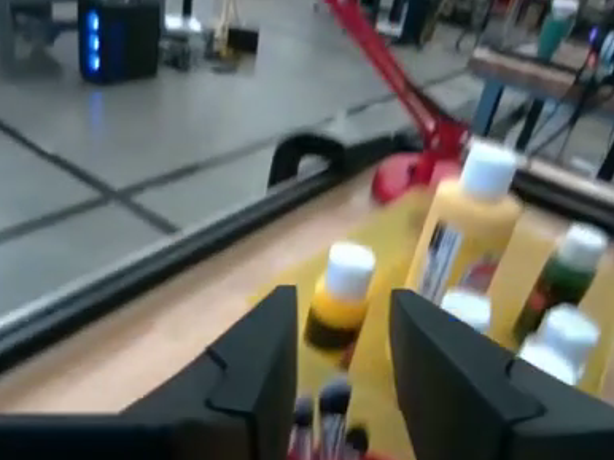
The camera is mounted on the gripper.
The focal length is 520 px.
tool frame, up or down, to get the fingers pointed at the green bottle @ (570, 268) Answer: It's down.
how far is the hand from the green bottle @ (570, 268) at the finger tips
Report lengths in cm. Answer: That's about 31.6 centimeters.
